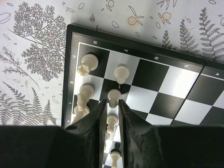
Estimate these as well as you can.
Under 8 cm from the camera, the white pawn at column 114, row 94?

no

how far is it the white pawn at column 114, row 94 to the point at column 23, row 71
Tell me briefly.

About 12.7 cm apart.

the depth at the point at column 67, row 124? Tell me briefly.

19.5 cm from the camera.

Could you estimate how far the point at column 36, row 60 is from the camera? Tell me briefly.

Somewhere near 17.1 cm.

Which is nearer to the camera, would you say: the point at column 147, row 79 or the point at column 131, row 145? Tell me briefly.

Pretty sure it's the point at column 131, row 145.

